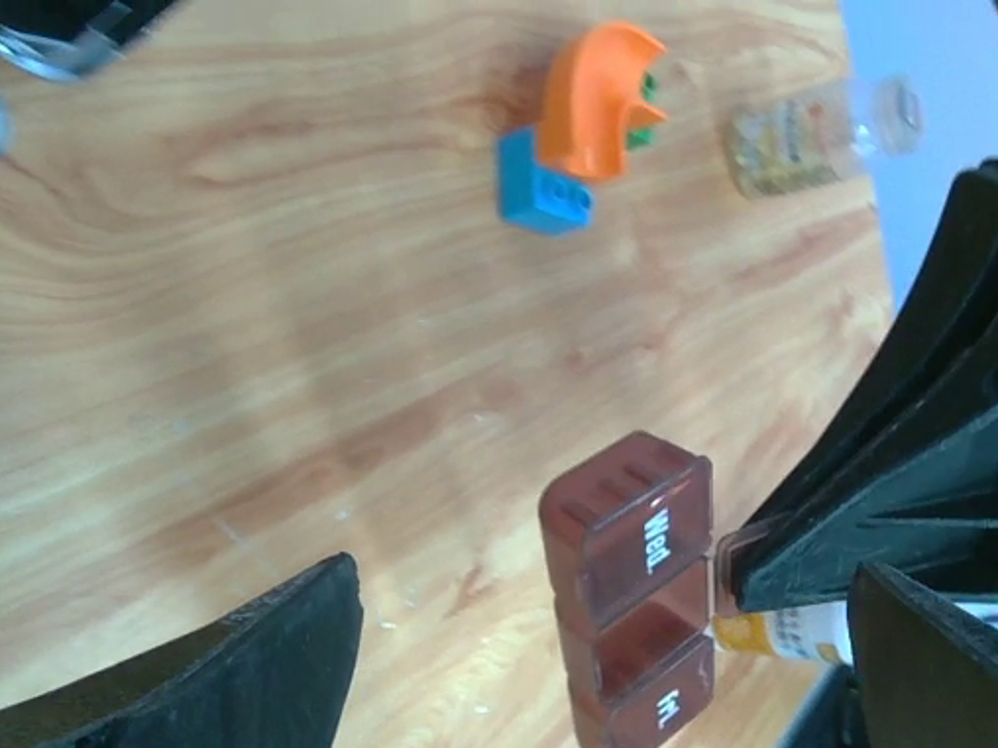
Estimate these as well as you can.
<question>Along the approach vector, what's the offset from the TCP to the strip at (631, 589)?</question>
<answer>About 19 millimetres.</answer>
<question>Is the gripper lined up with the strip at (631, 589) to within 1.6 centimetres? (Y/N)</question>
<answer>N.</answer>
